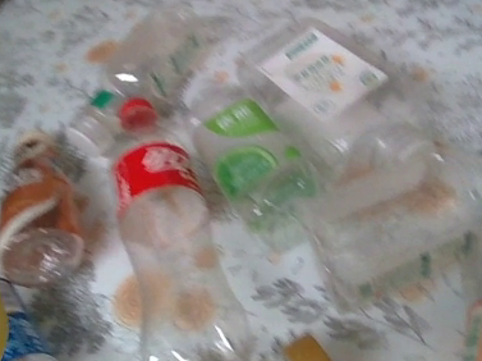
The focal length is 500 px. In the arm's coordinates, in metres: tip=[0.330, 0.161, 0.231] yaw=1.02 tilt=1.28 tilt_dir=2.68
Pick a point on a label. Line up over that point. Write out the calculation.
Label: pixel (320, 73)
Going straight down, the gripper lands: below the image
Gap right in the image ≈ 0.014 m
Gap up in the image ≈ 0.250 m
Image right, in the arm's axes = (cos(yaw), sin(yaw)) = (cos(1.02), sin(1.02)) = (0.523, 0.852)
Image up, in the arm's axes = (-sin(yaw), cos(yaw)) = (-0.852, 0.523)
Move = gap right * image right + gap up * image up = 0.014 * (0.523, 0.852) + 0.250 * (-0.852, 0.523) = (-0.206, 0.143) m
Target = tip + move = (0.330, 0.161) + (-0.206, 0.143) = (0.124, 0.304) m
Length of the move = sqrt((-0.206)^2 + 0.143^2) = 0.251 m
Lined up to begin with (within 0.02 m)? 0.251 >= 0.02, so no
